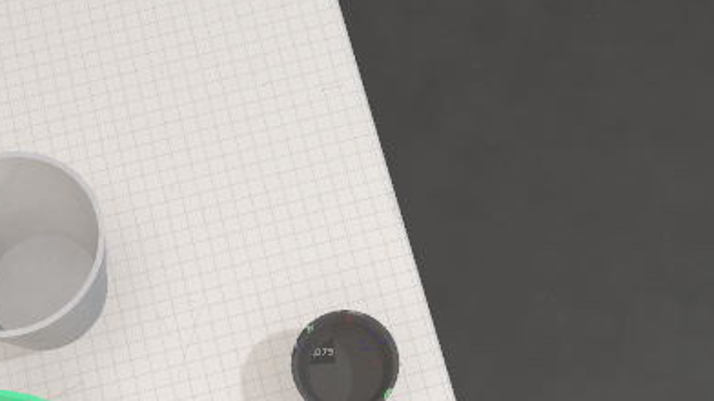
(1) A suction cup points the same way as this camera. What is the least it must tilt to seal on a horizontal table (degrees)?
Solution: 20°
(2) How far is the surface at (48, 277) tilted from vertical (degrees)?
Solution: 90°
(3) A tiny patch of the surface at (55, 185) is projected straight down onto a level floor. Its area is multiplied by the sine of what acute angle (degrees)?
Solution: 10°
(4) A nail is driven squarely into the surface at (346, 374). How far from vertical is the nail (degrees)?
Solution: 0°
